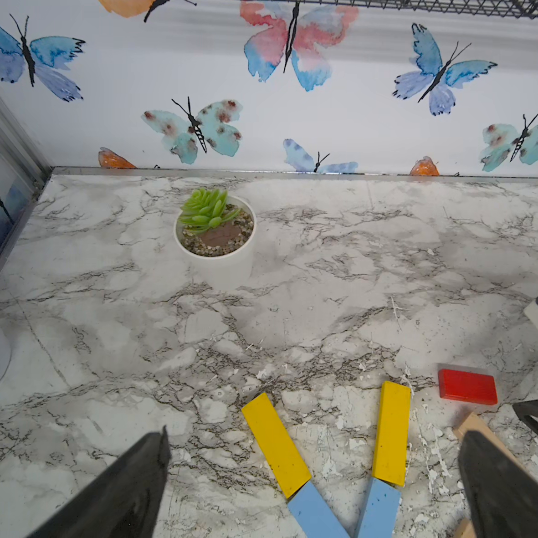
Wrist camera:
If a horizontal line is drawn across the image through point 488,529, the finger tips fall above it.
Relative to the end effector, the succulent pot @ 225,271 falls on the left.
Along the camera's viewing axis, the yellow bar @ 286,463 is 30.1 cm out.
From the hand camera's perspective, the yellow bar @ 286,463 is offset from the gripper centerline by 20.6 cm down.
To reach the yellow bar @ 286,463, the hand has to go left.
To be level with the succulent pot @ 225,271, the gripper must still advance 25.9 cm.
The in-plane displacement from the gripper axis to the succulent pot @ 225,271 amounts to 9.6 cm left and 7.6 cm down.
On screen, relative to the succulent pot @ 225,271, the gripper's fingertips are lower.
